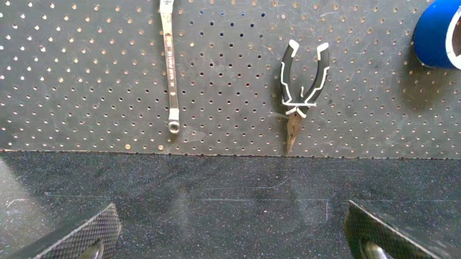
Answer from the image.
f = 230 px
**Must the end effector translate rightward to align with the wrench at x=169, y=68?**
no

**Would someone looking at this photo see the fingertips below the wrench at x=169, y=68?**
Yes.

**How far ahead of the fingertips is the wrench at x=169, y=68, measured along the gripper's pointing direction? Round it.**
Something like 9 inches.

